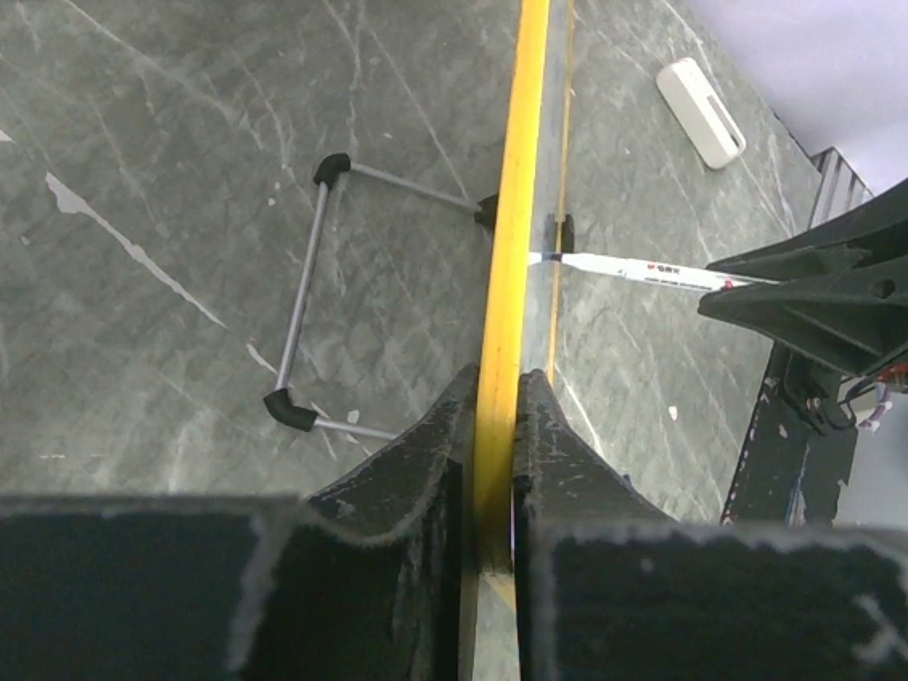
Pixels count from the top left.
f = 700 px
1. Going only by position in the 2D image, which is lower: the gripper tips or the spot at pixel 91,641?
The spot at pixel 91,641
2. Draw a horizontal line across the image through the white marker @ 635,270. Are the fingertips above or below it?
Below
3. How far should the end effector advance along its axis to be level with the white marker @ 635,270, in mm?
126 mm
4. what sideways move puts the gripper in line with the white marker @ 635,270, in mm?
Right 51 mm
